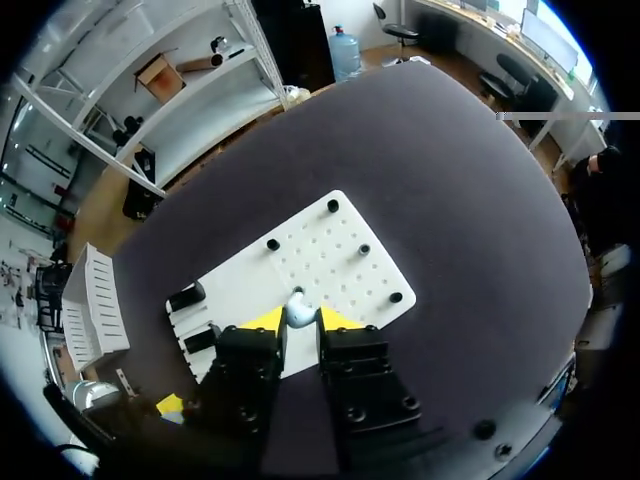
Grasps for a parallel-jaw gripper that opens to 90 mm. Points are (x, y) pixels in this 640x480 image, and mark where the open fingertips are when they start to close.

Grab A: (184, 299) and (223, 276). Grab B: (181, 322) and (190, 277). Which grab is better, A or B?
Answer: B

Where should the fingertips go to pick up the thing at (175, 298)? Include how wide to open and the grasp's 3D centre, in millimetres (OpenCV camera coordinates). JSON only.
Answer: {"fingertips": [[187, 283], [197, 312]], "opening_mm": 41, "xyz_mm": [-151, 85, 239]}

